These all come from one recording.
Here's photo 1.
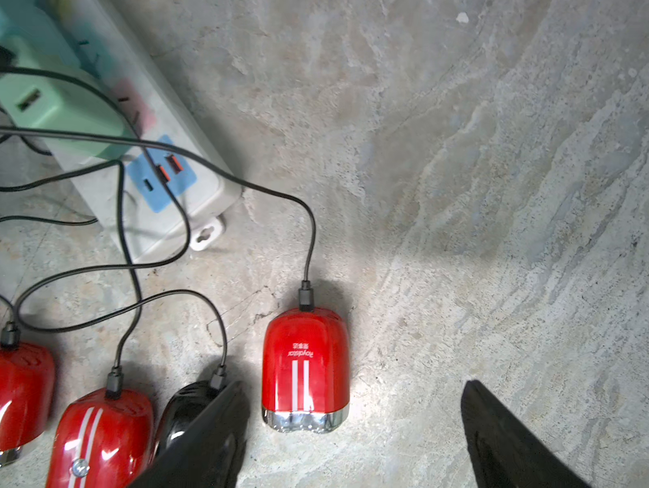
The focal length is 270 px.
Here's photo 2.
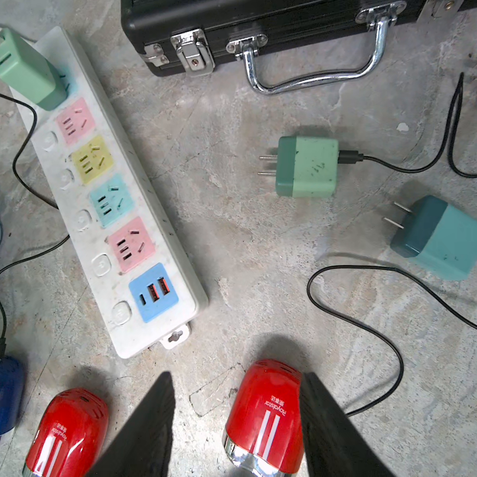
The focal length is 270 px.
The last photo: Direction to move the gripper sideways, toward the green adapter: right.
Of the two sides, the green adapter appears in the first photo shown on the left.
